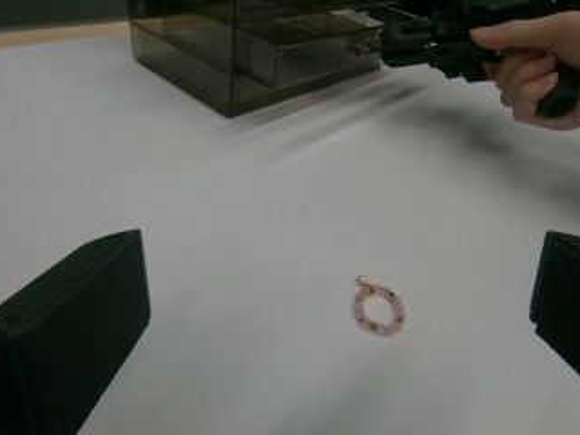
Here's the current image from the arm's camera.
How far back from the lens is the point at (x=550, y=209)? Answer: 29.1 centimetres
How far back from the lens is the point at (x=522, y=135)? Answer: 38.2 centimetres
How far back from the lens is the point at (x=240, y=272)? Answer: 20.1 centimetres
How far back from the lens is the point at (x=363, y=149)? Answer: 31.2 centimetres
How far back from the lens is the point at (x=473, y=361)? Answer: 18.2 centimetres
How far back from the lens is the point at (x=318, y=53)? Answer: 35.0 centimetres
